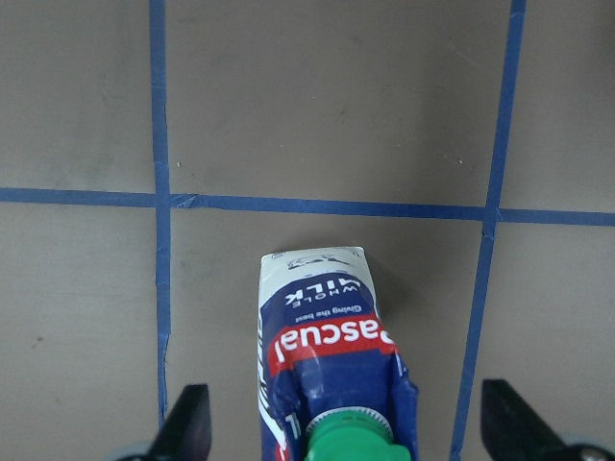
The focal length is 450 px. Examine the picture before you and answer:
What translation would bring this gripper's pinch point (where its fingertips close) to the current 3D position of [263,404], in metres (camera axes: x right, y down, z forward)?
(-0.032, 0.018, 0.035)

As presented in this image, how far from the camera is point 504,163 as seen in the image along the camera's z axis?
0.32 metres

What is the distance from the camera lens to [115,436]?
357mm

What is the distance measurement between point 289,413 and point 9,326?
28.3 cm

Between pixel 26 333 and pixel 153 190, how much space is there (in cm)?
14.9

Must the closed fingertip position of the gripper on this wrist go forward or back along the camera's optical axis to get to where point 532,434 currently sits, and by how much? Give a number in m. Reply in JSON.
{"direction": "back", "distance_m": 0.049}

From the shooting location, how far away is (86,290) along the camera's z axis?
1.080 feet

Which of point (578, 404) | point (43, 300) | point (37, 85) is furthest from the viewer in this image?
point (578, 404)

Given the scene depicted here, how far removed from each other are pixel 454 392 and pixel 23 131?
0.37 m

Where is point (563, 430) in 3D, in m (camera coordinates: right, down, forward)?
(0.213, 0.168, 0.373)

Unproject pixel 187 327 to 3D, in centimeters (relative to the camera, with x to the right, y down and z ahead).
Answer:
(-9.2, 7.3, 33.9)

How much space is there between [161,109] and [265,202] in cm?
9.4

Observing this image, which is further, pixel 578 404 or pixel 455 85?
pixel 578 404

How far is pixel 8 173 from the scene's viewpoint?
308mm

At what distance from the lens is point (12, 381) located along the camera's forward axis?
343mm

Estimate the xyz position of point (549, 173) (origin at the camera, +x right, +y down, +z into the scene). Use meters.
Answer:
(0.174, -0.041, 0.323)

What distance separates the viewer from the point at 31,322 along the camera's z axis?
13.11 inches

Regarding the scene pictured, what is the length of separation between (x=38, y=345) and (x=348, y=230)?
24.9 centimetres

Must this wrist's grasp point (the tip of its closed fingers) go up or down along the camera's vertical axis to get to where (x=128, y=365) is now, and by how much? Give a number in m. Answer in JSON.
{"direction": "down", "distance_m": 0.046}

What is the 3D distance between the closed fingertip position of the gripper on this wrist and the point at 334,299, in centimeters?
3.9

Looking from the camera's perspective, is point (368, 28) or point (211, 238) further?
point (211, 238)

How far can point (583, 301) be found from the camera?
347 millimetres

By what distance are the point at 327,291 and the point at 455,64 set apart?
0.654 feet

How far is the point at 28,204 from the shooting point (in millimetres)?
314

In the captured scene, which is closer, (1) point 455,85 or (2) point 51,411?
(1) point 455,85

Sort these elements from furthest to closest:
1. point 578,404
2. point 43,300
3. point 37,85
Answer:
point 578,404 > point 43,300 > point 37,85

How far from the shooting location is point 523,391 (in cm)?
36.3
